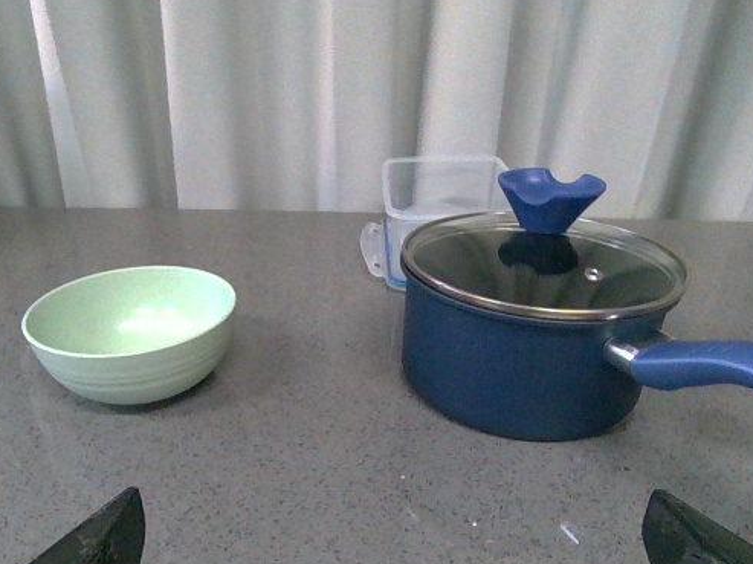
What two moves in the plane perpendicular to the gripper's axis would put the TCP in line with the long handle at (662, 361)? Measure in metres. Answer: Right: 0.154 m, down: 0.077 m.
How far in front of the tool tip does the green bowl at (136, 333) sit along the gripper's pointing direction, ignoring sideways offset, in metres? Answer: 0.328 m.
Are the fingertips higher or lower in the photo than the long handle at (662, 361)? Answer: Lower.
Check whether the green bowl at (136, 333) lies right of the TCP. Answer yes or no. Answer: No.
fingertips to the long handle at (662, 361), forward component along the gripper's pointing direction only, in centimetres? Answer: 18.4 cm.
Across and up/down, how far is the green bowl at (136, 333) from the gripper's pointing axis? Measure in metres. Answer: Left: 0.155 m, down: 0.135 m.
